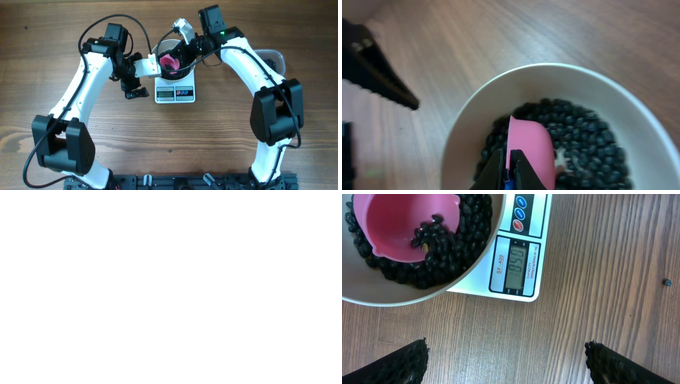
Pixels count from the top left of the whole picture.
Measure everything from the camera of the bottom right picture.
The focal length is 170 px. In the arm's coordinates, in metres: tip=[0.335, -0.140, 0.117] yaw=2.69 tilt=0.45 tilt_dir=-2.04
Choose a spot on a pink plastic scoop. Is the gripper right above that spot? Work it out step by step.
Pink plastic scoop: at (404, 220)
Spot straight below the gripper: (510, 315)
Offset right in the picture ~ -0.103 m
Offset up in the picture ~ 0.099 m
Picture right, in the arm's axes = (cos(yaw), sin(yaw)) = (cos(2.69), sin(2.69)) = (-0.900, 0.436)
Picture up, in the arm's axes = (-sin(yaw), cos(yaw)) = (-0.436, -0.900)
Move = offset right * picture right + offset up * picture up = -0.103 * (-0.900, 0.436) + 0.099 * (-0.436, -0.900) = (0.050, -0.134) m
New position = tip + move = (0.335, -0.140) + (0.050, -0.134) = (0.385, -0.274) m
Distance to move = sqrt(0.050**2 + (-0.134)**2) = 0.143 m
Lined up (within 0.02 m)? 0.143 >= 0.02, so no
